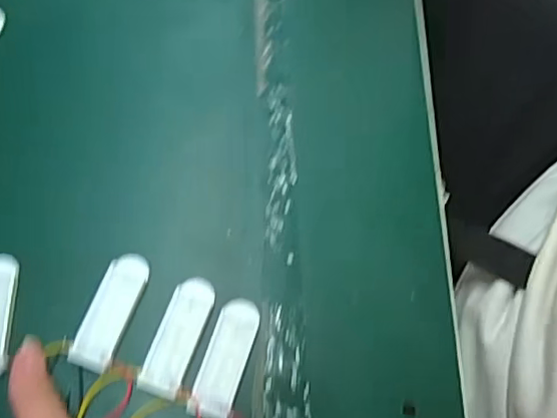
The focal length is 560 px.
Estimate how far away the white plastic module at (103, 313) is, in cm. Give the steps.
Edge pixels: (137, 254), (84, 367)
Actual span ~ 6.2 cm
Span in pixels = sqrt((137 - 84)**2 + (367 - 254)**2) = 125 px
Distance = focal length * actual span / span in pixels = 560 * 6.2 / 125 = 27.8 cm
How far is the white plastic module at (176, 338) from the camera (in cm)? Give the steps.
Edge pixels: (201, 278), (154, 394)
Actual span ~ 6.1 cm
Span in pixels = sqrt((201 - 154)**2 + (394 - 278)**2) = 125 px
Distance = focal length * actual span / span in pixels = 560 * 6.1 / 125 = 27.3 cm
